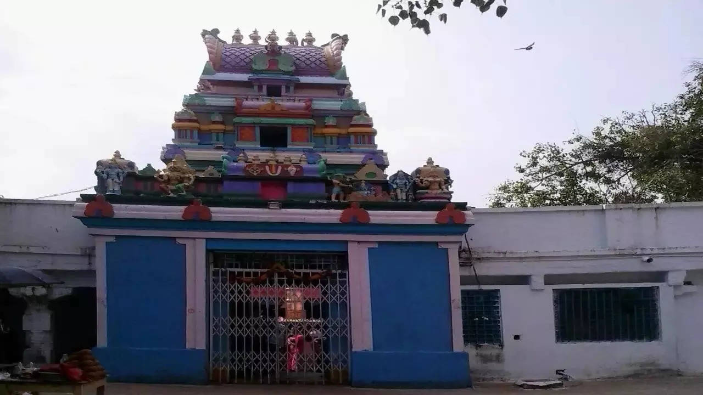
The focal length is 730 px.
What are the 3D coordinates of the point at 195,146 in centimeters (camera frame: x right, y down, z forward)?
(-272, -90, 1283)

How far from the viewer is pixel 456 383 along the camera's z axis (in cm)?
1059

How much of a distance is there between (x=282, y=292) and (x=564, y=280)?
4.82m

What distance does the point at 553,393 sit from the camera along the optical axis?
10.6 metres

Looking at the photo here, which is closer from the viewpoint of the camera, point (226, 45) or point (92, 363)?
point (92, 363)

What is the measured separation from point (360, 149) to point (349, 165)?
439 mm

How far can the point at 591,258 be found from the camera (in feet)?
40.0

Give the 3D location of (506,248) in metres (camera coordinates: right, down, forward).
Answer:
(2.59, 0.86, 12.27)

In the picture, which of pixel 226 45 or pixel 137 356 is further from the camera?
pixel 226 45

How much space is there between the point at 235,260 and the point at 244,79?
4337mm

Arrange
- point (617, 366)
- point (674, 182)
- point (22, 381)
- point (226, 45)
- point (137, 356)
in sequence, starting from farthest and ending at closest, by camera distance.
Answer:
point (674, 182) → point (226, 45) → point (617, 366) → point (137, 356) → point (22, 381)

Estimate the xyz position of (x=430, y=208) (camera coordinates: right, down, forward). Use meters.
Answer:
(1.17, 0.17, 10.82)

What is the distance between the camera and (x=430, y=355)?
1059 centimetres

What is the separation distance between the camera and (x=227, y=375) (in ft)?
33.8

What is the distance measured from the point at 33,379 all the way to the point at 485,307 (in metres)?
7.18

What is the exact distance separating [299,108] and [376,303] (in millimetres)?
4321

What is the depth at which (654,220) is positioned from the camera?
1234 cm

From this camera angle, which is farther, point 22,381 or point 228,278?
point 228,278

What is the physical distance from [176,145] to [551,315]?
22.9 feet

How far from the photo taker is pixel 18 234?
11.3m

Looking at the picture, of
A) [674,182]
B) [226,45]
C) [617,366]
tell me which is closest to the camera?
[617,366]

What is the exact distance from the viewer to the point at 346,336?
10.6 meters

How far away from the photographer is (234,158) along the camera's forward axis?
12234 millimetres
